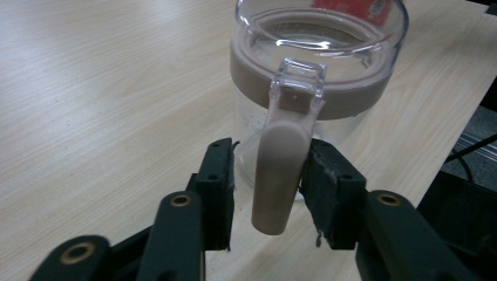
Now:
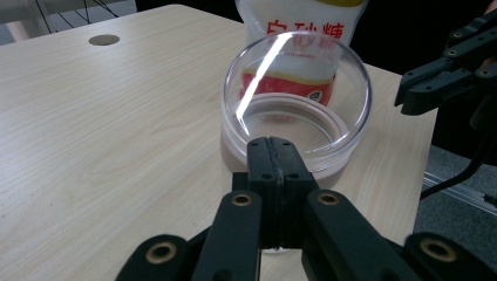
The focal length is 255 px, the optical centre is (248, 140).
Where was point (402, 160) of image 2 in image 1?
[469, 70]
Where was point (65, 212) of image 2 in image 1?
[171, 75]
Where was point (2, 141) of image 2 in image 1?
[120, 33]
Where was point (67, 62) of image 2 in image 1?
out of view
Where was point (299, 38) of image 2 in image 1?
out of view
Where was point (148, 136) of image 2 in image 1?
[229, 37]
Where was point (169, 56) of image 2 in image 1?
out of view
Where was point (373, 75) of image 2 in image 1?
[446, 6]
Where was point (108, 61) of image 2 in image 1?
out of view
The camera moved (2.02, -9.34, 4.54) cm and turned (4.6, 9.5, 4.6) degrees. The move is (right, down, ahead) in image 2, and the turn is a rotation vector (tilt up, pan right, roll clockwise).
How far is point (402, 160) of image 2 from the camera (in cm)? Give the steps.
Same point in image 1: (469, 70)
Lens distortion: small
With the camera's turn undone = (469, 70) rotated by (-4.6, -9.5, -4.6) degrees = (396, 85)
Disparity in y = 85 - 160 = -75 px
Pixels from centre = 85 - 140 = -55 px
Depth = (focal length × move down - pixels from centre × move ahead) / disparity = (255 × (-9.34) - (-55) × 4.54) / (-75) = (-2381.7 - (-249.7)) / (-75) = -2132 / (-75) = 28.4 cm
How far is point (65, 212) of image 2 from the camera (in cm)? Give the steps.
Same point in image 1: (171, 75)
Lens distortion: small
With the camera's turn undone = (171, 75) rotated by (-4.6, -9.5, -4.6) degrees = (119, 101)
Disparity in y = 101 - 212 = -111 px
Pixels from centre = 101 - 140 = -39 px
Depth = (focal length × move down - pixels from centre × move ahead) / disparity = (255 × (-9.34) - (-39) × 4.54) / (-111) = (-2381.7 - (-177.06)) / (-111) = -2204.64 / (-111) = 19.9 cm
